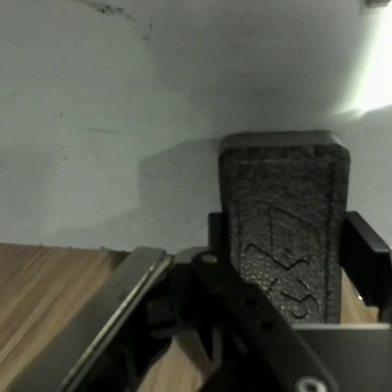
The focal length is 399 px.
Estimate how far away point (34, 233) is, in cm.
22.4
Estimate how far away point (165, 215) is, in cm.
21.1
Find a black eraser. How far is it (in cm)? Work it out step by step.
Pixel: (285, 175)
Opposite edges: (223, 229), (341, 226)
Span in pixels = √((341 - 223)² + (229 - 226)²) = 118 px
Actual span ≈ 4.6 cm
Depth = focal length × actual span / span in pixels = 399 × 4.6 / 118 = 15.6 cm
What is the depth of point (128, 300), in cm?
10.2
